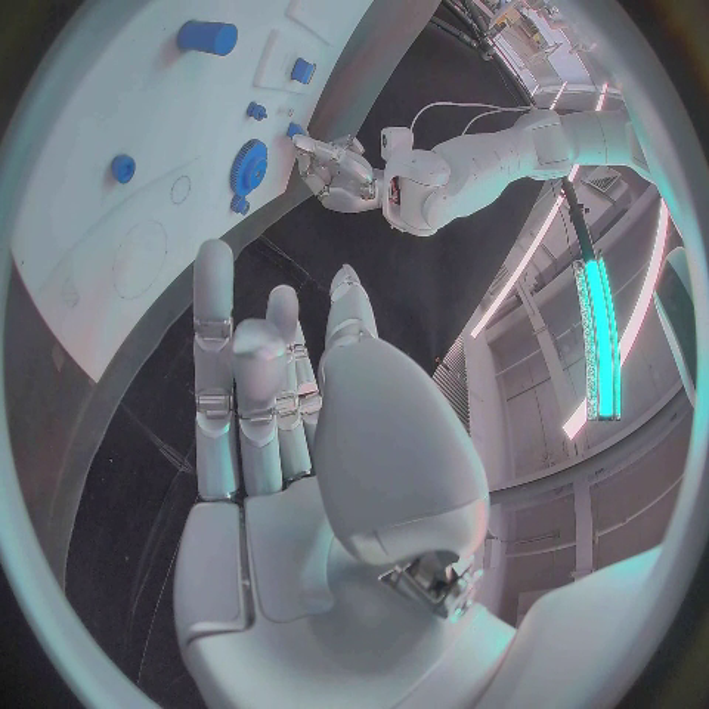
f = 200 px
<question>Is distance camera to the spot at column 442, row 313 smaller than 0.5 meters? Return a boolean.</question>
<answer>false</answer>
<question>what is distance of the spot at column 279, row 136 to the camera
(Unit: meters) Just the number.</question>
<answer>0.210</answer>
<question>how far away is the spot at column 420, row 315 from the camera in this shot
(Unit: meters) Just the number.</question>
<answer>1.175</answer>
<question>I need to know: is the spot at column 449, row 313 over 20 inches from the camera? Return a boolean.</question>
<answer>true</answer>
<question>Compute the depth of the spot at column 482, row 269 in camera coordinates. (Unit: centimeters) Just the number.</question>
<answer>102.8</answer>
